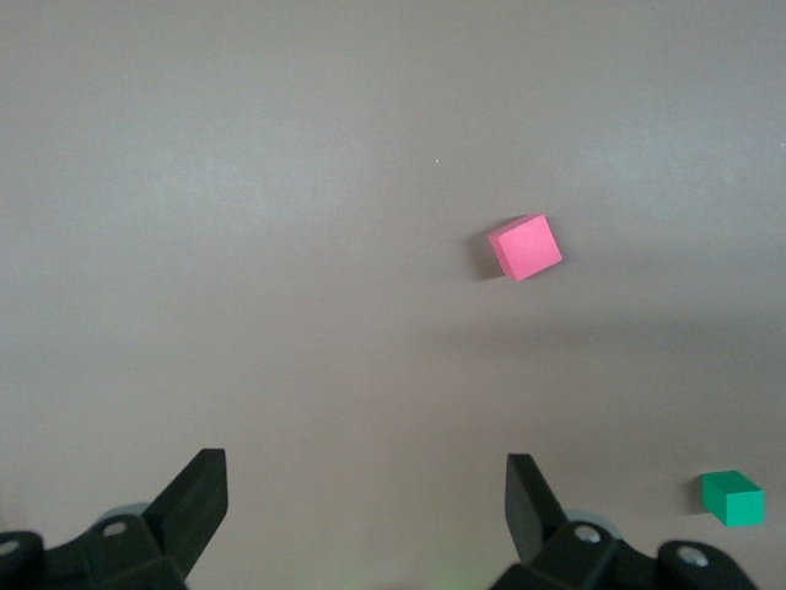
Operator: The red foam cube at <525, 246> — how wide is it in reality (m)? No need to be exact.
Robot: My estimate is 0.07m.
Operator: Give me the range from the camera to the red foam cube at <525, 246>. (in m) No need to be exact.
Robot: Somewhere near 0.55m.
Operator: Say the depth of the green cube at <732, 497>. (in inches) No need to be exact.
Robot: It's 24in away.
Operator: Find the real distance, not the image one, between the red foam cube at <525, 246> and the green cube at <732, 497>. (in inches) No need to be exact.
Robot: Straight line: 17in.
